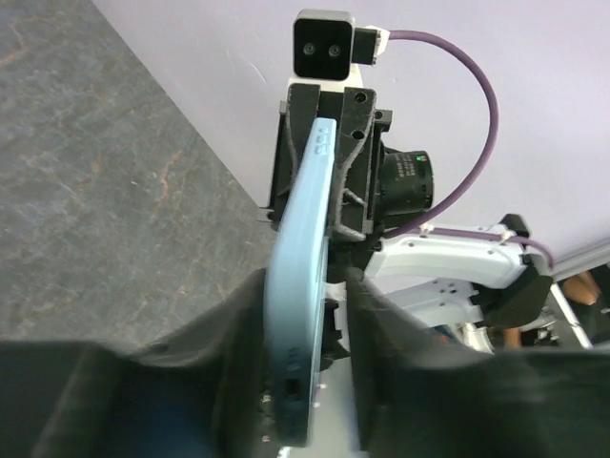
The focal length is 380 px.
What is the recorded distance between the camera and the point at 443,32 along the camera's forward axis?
62.8 centimetres

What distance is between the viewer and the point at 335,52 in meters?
0.27

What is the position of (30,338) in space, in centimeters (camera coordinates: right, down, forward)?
(-28.5, 11.0, 37.6)

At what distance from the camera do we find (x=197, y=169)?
27.93 inches

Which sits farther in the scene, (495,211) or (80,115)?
(495,211)

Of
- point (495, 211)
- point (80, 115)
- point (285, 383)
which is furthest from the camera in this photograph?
point (495, 211)

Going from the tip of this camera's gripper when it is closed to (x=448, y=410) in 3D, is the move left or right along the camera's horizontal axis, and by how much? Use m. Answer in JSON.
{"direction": "right", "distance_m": 0.019}

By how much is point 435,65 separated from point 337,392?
62.8cm

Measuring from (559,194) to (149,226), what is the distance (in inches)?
29.35

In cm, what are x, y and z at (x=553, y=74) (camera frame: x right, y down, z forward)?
(41.1, -26.3, 62.5)

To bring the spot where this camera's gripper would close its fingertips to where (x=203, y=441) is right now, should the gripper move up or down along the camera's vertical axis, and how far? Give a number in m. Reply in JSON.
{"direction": "down", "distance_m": 0.020}

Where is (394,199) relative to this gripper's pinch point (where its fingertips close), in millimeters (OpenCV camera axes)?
(74, -45, 176)

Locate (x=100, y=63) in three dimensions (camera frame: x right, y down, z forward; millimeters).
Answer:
(-363, -288, 638)

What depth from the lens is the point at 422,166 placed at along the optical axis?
32.1cm

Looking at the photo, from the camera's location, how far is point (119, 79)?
65.5 centimetres

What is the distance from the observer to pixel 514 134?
684mm

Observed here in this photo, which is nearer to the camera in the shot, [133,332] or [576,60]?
[133,332]

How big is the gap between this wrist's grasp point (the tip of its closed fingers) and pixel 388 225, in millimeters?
229

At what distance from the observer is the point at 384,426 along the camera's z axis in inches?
2.75

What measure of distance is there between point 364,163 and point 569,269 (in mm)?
732

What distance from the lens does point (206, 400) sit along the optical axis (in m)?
0.06

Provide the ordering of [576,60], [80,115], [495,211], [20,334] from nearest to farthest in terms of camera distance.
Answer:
[20,334] < [80,115] < [576,60] < [495,211]

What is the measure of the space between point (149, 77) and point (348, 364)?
704mm

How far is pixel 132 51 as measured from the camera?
0.73 metres

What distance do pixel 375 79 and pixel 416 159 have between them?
1.390 ft

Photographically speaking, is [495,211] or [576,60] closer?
[576,60]

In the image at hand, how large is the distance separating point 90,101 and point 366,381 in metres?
0.65
